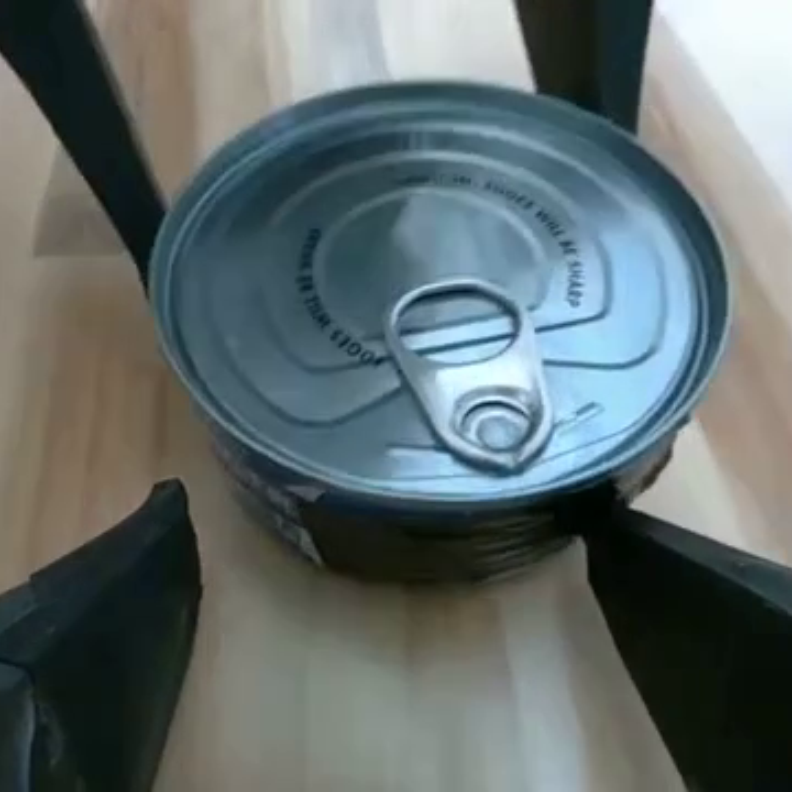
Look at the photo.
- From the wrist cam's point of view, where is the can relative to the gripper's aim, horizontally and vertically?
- 0.4cm to the right and 3.4cm up should do it.
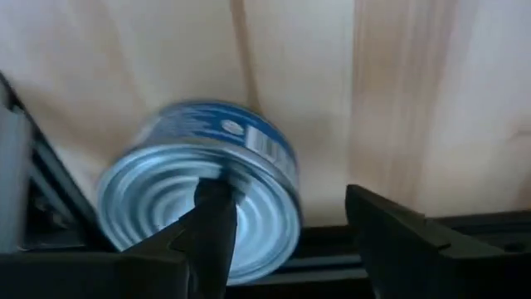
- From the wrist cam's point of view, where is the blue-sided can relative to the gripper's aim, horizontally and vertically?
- 3.2cm to the left and 2.8cm up should do it.
